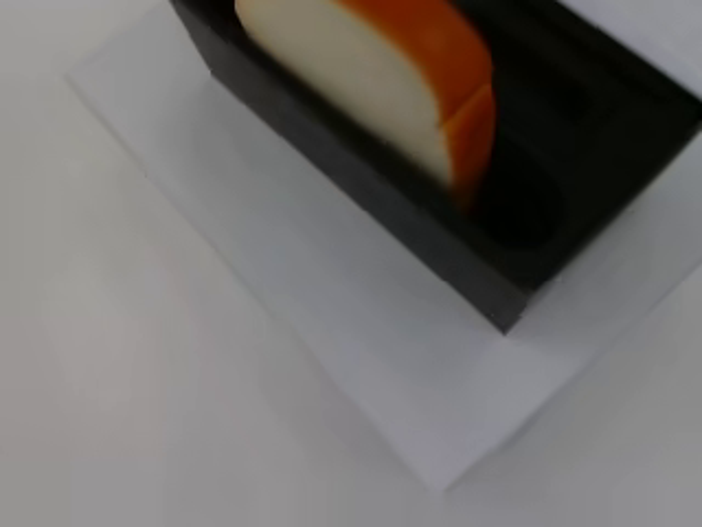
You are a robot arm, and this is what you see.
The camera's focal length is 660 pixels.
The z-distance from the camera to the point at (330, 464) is 14.8in.
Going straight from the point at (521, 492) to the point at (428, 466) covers 2.0in.
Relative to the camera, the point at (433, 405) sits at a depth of 14.8in.
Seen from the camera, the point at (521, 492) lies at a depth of 14.3in.
